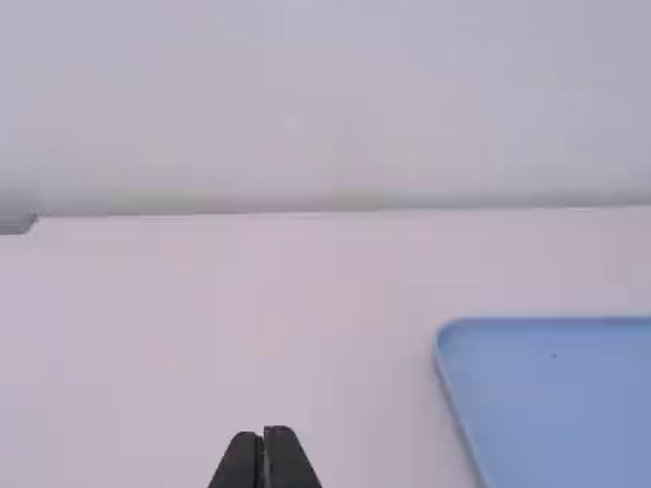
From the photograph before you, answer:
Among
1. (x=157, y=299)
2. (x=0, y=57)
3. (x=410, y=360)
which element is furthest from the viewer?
(x=0, y=57)

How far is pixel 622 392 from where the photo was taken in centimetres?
39.2

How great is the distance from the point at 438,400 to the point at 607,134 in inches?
14.69

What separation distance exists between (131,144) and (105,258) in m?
0.12

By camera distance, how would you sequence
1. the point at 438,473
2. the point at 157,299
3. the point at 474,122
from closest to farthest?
the point at 438,473, the point at 157,299, the point at 474,122

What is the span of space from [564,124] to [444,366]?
1.053 feet

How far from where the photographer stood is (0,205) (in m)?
0.57

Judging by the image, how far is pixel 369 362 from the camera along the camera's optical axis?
0.40 metres

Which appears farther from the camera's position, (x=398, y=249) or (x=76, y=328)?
(x=398, y=249)

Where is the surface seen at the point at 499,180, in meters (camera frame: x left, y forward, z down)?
(-0.174, 0.625, -0.064)

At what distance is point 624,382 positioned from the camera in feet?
1.31

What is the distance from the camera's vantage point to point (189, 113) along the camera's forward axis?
1.810ft

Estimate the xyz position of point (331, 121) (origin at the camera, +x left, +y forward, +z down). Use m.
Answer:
(-0.005, 0.572, -0.117)

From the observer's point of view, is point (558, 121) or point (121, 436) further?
point (558, 121)

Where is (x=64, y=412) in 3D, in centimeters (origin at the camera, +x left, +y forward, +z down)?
(15.8, 34.8, 10.3)

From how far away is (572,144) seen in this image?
0.61m

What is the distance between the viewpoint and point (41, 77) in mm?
518

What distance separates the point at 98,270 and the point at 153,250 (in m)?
0.05

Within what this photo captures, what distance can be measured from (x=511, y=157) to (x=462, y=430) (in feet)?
1.11

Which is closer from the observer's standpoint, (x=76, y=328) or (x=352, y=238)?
(x=76, y=328)

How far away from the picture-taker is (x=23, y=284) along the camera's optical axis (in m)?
0.46

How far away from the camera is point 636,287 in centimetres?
49.4

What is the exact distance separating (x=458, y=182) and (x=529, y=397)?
0.28 m
